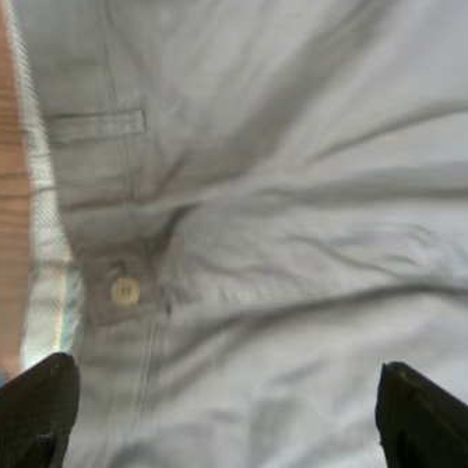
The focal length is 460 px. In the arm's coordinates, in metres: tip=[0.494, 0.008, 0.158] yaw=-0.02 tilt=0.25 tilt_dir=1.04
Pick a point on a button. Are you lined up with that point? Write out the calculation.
Button: pixel (125, 289)
Going straight down, the gripper lands at: (193, 208)
Error right in the image: about -0.040 m
Error up in the image: about -0.048 m
Image right, in the arm's axes = (cos(yaw), sin(yaw)) = (cos(-0.02), sin(-0.02)) = (1.000, -0.020)
Image up, in the arm's axes = (-sin(yaw), cos(yaw)) = (0.020, 1.000)
Move = error right * image right + error up * image up = -0.040 * (1.000, -0.020) + (-0.048) * (0.020, 1.000) = (-0.041, -0.047) m
Goal = tip + move = (0.494, 0.008) + (-0.041, -0.047) = (0.453, -0.039) m
Distance to move = sqrt((-0.041)^2 + (-0.047)^2) = 0.062 m
Lined up (within 0.02 m)? 0.062 >= 0.02, so no
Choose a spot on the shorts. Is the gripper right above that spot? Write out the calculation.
Shorts: pixel (369, 175)
Going straight down, the gripper lands at: (193, 208)
Error right in the image: about 0.100 m
Error up in the image: about 0.018 m
Image right, in the arm's axes = (cos(yaw), sin(yaw)) = (cos(-0.02), sin(-0.02)) = (1.000, -0.020)
Image up, in the arm's axes = (-sin(yaw), cos(yaw)) = (0.020, 1.000)
Move = error right * image right + error up * image up = 0.100 * (1.000, -0.020) + 0.018 * (0.020, 1.000) = (0.100, 0.016) m
Goal = tip + move = (0.494, 0.008) + (0.100, 0.016) = (0.594, 0.024) m
Distance to move = sqrt(0.100^2 + 0.016^2) = 0.101 m
Lined up (within 0.02 m)? 0.101 >= 0.02, so no
